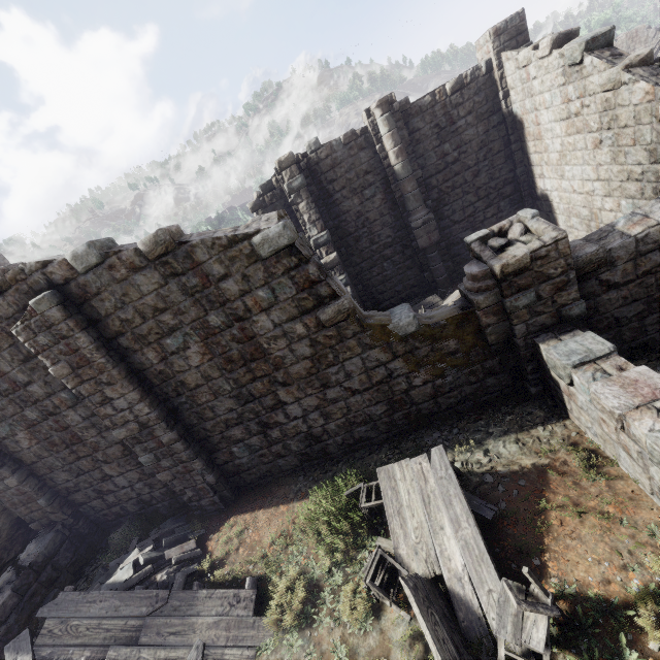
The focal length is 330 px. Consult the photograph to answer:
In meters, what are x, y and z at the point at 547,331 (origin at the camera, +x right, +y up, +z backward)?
(4.37, -0.03, -6.64)

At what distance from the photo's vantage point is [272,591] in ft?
20.8

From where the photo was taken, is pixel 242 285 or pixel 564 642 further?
pixel 242 285

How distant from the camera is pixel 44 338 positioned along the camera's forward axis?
22.8 ft

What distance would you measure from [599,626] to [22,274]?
11025 mm

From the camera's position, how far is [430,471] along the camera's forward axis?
19.5ft

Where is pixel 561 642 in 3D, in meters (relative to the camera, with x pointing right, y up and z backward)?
(2.79, -3.77, -3.98)

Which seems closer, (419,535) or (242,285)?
(419,535)

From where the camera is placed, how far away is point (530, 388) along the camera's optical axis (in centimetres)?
737

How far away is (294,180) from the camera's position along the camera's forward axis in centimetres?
1340

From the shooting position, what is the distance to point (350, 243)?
15617 millimetres

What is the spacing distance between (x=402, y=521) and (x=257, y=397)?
13.6 ft

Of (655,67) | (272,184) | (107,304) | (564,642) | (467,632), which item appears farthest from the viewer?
(272,184)

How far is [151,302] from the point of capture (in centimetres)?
698

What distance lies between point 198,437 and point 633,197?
13.5 m

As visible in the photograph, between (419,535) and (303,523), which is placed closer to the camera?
(419,535)

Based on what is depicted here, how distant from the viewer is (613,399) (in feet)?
15.5

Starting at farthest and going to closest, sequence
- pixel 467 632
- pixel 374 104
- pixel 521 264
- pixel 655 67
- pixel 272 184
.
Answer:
pixel 272 184 → pixel 374 104 → pixel 655 67 → pixel 521 264 → pixel 467 632

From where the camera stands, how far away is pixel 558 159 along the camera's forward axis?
452 inches

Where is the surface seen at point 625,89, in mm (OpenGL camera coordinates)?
(7211, 5877, -8055)

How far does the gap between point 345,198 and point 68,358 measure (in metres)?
11.9

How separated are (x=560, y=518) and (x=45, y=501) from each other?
12.5 metres

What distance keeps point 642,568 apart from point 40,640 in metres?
9.75
